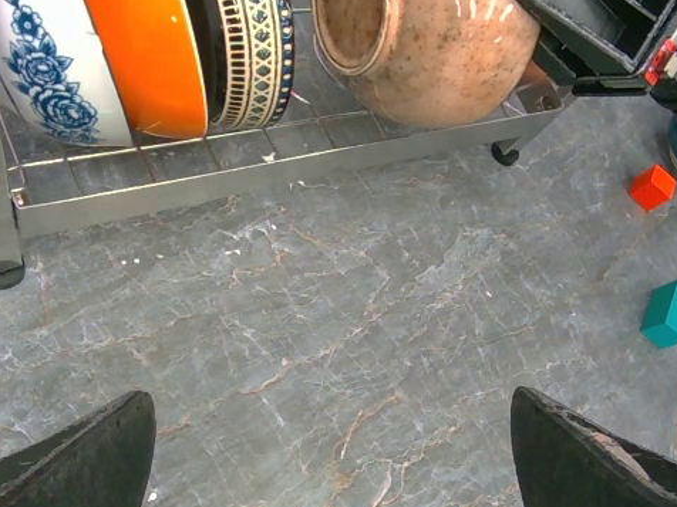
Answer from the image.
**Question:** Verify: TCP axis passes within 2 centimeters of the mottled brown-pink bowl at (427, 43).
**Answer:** nope

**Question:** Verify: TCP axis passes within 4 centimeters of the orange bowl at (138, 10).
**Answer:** nope

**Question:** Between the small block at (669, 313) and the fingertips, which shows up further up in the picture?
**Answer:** the small block at (669, 313)

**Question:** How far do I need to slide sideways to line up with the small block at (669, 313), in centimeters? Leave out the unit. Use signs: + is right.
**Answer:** 26.7

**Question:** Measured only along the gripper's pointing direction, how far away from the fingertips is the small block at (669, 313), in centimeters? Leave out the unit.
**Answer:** 23.4

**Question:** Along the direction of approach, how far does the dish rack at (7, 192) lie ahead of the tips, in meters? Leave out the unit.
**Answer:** 0.126

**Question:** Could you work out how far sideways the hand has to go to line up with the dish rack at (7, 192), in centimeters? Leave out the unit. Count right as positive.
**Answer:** -13.5

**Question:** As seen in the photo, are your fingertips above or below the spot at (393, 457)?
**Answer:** above

